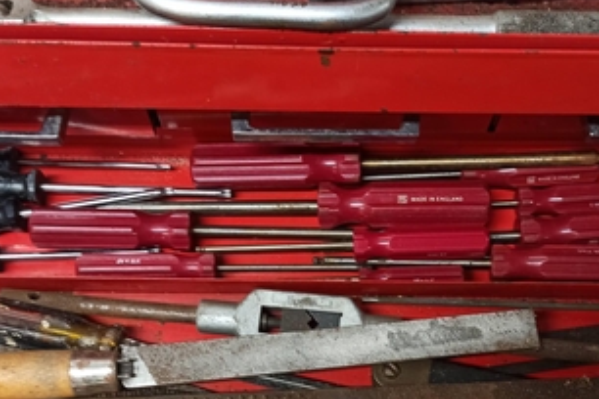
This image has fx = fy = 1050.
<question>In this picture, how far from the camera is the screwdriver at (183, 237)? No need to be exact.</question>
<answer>Roughly 614 millimetres</answer>
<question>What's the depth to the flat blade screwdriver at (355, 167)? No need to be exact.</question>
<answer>Roughly 609 millimetres</answer>
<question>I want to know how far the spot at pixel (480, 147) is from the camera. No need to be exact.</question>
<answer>Roughly 637 millimetres</answer>
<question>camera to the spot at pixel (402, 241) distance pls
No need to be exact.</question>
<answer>Roughly 605 millimetres</answer>
